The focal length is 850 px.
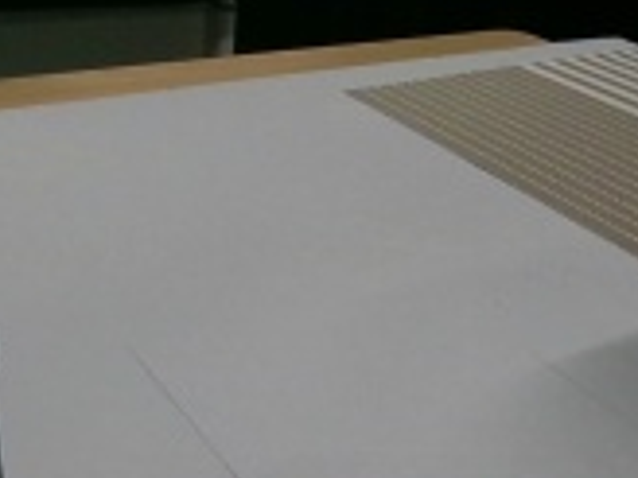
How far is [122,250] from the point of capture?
32.0 centimetres

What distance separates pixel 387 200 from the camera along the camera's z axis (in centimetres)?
38.5

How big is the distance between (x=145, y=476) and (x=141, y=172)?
18.7 centimetres

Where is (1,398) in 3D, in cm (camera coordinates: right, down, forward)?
(-9.2, 4.6, 23.9)

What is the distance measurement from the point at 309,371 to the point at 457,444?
53 mm

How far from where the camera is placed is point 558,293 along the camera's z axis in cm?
32.8

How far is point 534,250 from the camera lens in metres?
0.358

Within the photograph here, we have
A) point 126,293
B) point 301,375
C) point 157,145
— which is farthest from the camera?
point 157,145

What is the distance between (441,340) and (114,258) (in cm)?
12.3

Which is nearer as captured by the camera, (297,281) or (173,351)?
(173,351)

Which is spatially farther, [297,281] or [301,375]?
[297,281]

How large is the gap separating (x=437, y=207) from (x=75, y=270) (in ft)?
0.536

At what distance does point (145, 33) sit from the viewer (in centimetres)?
174.5

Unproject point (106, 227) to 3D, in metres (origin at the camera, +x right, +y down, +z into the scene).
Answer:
(-0.084, -0.004, 0.334)

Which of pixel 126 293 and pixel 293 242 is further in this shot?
pixel 293 242

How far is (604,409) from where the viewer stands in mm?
268

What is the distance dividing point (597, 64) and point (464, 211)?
0.284 m

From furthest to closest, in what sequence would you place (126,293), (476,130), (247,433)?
(476,130) → (126,293) → (247,433)

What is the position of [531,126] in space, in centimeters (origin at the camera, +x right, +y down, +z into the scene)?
(12.0, -6.3, 48.7)

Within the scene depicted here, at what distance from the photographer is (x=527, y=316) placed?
1.025ft

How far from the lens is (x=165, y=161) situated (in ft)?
1.289

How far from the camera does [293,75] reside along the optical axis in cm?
52.2

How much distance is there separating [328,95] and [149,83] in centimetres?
10.5
